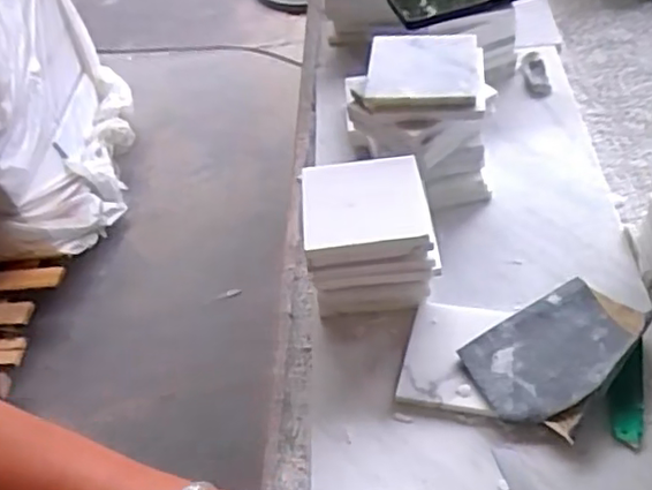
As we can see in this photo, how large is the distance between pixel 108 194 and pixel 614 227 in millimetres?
1605

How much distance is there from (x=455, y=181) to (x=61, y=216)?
55.84 inches

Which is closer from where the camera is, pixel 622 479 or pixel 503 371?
pixel 622 479

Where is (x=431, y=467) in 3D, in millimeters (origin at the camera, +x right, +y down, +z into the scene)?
(83, 173, 522)

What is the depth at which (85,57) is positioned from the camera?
2.128 meters

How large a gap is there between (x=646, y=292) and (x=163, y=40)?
92.09 inches

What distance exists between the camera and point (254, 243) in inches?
77.44

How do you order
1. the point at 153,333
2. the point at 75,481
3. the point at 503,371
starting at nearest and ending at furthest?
1. the point at 75,481
2. the point at 503,371
3. the point at 153,333

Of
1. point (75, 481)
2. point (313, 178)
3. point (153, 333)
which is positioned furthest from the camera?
point (153, 333)

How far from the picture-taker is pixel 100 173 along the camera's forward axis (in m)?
2.034

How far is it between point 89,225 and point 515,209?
1.458 metres

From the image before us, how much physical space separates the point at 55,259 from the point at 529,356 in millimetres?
1493

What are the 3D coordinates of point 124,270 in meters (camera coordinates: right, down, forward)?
(-0.525, 0.077, 1.955)

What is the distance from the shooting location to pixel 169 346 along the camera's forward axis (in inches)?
65.70

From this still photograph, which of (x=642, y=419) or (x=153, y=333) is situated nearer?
(x=642, y=419)

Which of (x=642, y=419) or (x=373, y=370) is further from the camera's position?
(x=373, y=370)

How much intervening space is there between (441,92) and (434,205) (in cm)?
13.6

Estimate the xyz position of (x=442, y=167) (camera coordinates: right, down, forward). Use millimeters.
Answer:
(119, -75, 694)

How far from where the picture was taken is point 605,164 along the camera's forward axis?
74.9 cm

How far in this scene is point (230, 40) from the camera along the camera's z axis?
8.390ft

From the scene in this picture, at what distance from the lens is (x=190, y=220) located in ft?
6.948

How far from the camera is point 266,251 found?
75.80 inches

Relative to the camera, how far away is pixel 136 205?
219.0cm
